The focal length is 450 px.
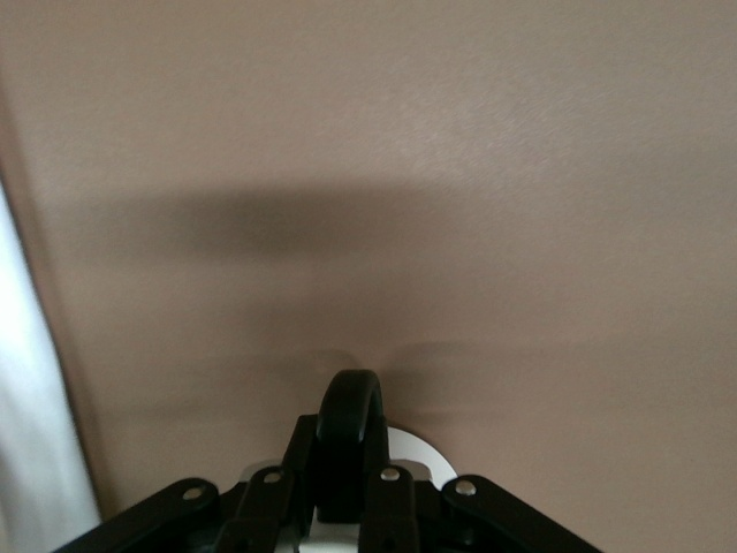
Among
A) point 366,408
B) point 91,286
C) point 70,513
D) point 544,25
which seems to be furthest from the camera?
point 70,513

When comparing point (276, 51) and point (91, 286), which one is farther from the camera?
point (91, 286)

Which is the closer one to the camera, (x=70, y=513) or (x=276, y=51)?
(x=276, y=51)

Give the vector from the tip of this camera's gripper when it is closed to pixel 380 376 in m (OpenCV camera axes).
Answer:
(0.015, -0.015, 0.040)

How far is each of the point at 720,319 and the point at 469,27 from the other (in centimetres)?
16.5

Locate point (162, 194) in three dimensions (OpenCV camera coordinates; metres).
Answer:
(-0.089, -0.036, 0.189)

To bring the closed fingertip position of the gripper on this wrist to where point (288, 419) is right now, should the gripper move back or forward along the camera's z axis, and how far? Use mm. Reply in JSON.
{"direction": "forward", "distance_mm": 46}

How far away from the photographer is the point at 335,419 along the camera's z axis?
13.9 centimetres

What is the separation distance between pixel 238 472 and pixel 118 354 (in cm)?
8.1

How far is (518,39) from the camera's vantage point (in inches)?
6.78

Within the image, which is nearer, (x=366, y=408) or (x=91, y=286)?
(x=366, y=408)

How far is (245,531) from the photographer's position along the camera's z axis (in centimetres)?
8.9

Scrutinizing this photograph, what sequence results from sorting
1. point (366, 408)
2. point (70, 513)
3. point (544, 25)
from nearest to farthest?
point (366, 408)
point (544, 25)
point (70, 513)

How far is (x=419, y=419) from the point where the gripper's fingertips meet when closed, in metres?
0.055

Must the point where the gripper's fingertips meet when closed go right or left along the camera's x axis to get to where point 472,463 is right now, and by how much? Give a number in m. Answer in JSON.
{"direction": "right", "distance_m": 0.059}

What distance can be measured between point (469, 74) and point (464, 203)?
0.166 feet

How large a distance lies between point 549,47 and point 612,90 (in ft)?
0.099

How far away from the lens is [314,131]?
0.596 feet

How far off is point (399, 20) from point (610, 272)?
0.136m

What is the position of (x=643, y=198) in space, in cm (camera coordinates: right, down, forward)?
(11.3, -3.3, 18.4)

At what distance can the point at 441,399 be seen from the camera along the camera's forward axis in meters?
0.205

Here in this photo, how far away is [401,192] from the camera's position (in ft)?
0.610

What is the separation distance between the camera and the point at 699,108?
0.176 meters

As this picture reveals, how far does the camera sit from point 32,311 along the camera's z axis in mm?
199

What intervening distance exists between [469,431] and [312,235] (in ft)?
0.380

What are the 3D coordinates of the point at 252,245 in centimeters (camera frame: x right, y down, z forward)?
(-5.1, -1.4, 19.3)

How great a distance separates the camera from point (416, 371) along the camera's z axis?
203 mm
